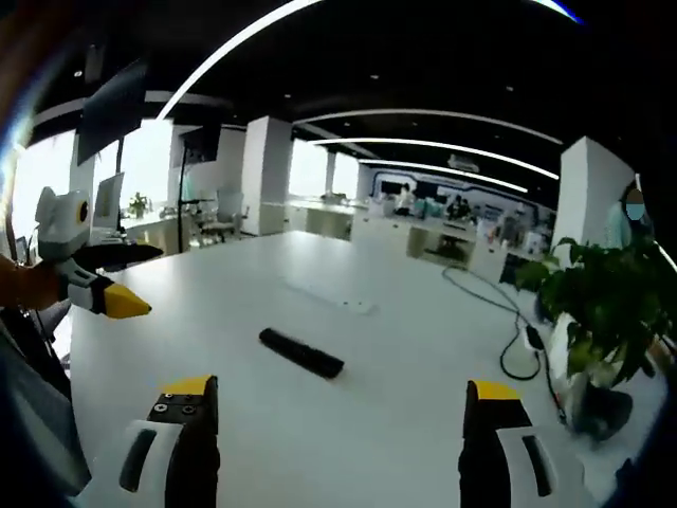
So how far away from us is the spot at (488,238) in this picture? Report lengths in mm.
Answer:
About 2318 millimeters
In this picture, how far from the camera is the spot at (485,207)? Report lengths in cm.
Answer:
About 416.9 centimeters
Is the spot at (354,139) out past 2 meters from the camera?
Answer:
Yes
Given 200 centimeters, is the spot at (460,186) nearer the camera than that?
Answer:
No
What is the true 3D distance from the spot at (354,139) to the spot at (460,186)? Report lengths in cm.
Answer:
About 265.1 centimeters
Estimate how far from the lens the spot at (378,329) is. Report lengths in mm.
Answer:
About 421 millimeters
